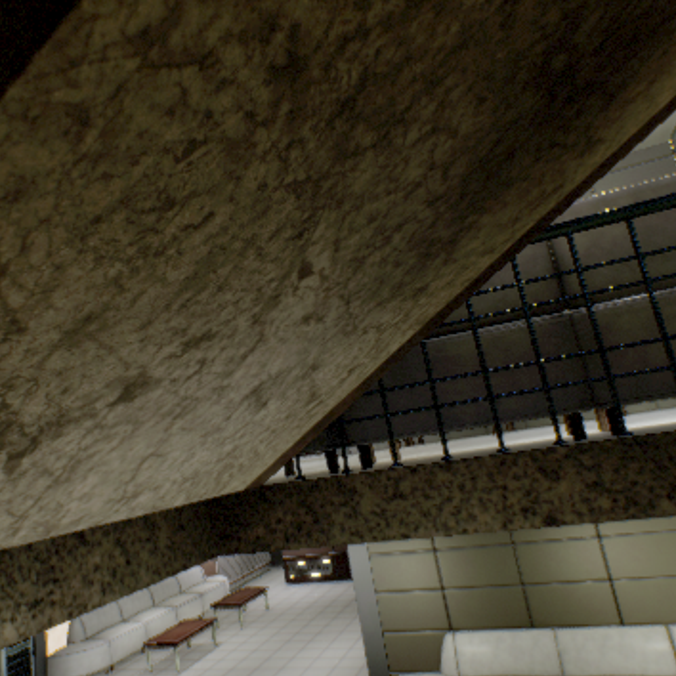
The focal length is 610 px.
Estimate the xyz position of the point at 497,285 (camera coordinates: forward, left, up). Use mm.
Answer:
(3141, -766, 270)

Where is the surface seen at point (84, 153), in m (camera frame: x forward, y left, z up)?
(0.74, 0.33, 0.24)

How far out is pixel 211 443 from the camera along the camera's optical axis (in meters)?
2.03

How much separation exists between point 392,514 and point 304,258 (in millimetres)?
1708

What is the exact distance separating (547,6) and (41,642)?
13.6m

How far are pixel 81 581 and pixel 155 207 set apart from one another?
1.71 m

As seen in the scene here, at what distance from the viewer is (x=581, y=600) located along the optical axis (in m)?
8.11

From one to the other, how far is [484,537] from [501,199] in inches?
285

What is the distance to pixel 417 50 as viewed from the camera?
1.08 m

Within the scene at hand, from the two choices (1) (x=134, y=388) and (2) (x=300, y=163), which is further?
(1) (x=134, y=388)

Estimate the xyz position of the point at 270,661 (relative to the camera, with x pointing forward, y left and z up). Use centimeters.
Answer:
(1157, 133, -596)

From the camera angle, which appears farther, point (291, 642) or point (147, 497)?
point (291, 642)

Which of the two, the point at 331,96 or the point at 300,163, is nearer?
the point at 331,96

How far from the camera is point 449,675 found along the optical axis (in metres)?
8.23

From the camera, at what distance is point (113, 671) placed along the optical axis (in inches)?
474

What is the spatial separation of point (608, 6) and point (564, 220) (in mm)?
1671

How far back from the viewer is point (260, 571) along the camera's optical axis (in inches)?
813

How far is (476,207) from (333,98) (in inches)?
41.1

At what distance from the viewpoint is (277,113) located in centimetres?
95

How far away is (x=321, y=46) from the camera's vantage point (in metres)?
0.90

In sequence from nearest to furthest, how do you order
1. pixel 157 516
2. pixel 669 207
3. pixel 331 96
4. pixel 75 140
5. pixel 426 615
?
pixel 75 140 < pixel 331 96 < pixel 157 516 < pixel 669 207 < pixel 426 615

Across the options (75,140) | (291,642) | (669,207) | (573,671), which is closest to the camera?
(75,140)

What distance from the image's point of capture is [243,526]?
300 centimetres
